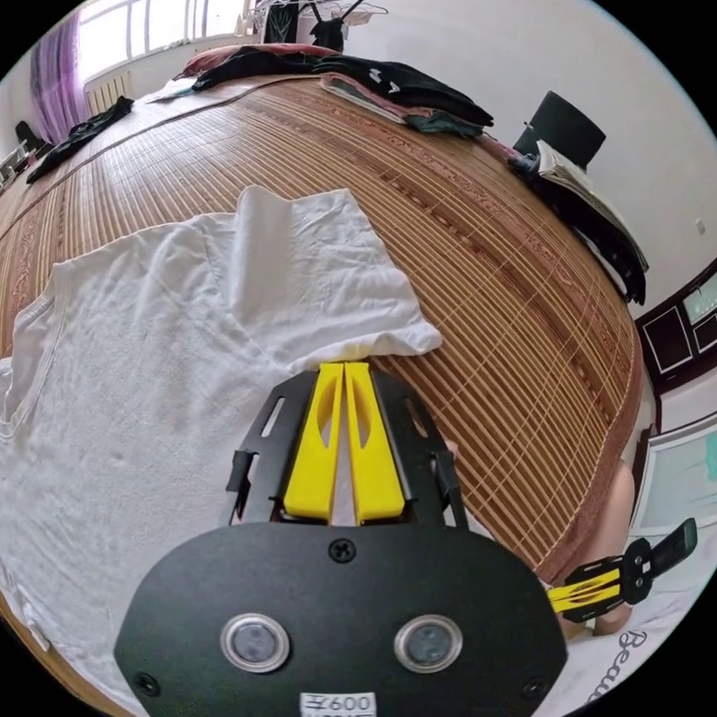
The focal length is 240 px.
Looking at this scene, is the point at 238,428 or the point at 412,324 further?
the point at 412,324

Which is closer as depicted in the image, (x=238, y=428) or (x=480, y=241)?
(x=238, y=428)

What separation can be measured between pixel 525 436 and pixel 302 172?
1.266ft

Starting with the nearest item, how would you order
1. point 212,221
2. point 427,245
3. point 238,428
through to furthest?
point 238,428, point 212,221, point 427,245

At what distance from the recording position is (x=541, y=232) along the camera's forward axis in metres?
0.301

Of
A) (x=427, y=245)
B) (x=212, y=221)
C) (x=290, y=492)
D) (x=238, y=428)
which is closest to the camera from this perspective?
(x=290, y=492)

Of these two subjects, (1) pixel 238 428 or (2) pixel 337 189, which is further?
(2) pixel 337 189

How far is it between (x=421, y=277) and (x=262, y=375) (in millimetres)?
171

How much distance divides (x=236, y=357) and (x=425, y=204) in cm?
28.3

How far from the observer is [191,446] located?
0.453 feet

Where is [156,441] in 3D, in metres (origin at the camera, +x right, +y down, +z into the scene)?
(-0.144, 0.059, 0.131)

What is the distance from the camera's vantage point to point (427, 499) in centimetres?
6.2

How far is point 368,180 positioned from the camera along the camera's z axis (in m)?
0.272

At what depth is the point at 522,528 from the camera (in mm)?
161

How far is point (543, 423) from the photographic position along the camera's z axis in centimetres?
20.0

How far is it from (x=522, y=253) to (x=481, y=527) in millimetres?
318

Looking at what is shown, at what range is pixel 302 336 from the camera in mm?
182

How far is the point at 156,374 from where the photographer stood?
0.477ft

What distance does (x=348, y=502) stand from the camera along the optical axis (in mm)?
153

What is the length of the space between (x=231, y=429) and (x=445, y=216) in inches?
12.71

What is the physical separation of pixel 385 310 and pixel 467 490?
161mm

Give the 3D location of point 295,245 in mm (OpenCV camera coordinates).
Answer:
(-58, -105, 209)

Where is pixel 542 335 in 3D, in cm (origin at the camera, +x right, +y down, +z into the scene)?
(21.6, -2.7, 23.9)
